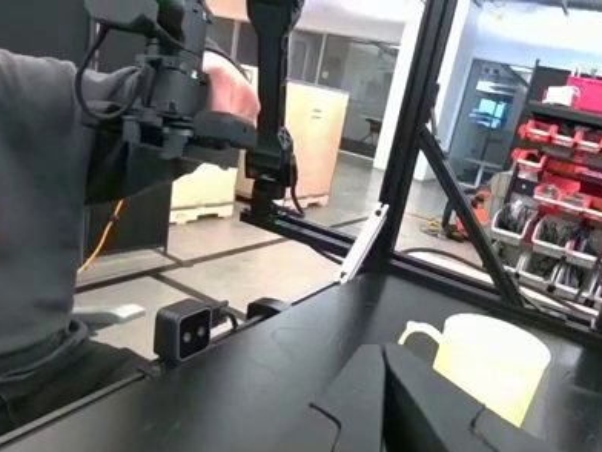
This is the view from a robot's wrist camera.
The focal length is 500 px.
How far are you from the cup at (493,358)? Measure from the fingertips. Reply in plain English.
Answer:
The distance from the fingertips to the cup at (493,358) is 29.1 cm.
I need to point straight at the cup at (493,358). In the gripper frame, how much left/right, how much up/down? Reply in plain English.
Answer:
The in-plane displacement from the gripper axis to the cup at (493,358) amounts to 11.0 cm right and 13.3 cm down.
